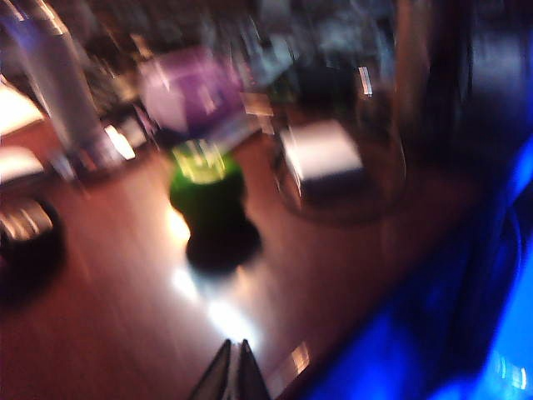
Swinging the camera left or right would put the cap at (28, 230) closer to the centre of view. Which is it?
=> Left
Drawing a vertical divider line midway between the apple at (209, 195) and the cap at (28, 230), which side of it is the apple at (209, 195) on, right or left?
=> Right
